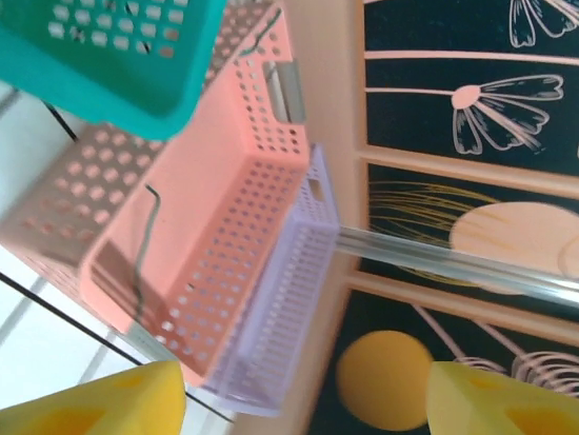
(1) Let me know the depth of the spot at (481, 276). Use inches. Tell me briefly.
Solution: The spot at (481, 276) is at a depth of 31.7 inches.
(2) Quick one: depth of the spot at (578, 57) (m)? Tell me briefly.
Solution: Relative to the camera, the spot at (578, 57) sits at a depth of 0.451 metres.
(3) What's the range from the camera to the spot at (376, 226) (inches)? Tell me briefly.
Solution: The camera is separated from the spot at (376, 226) by 33.7 inches.
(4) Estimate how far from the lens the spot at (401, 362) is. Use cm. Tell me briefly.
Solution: The z-distance from the camera to the spot at (401, 362) is 75.4 centimetres.
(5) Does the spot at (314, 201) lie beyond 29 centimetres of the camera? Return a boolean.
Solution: true
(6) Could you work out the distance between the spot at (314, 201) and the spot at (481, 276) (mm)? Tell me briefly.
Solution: distance from the spot at (314, 201) to the spot at (481, 276) is roughly 386 millimetres
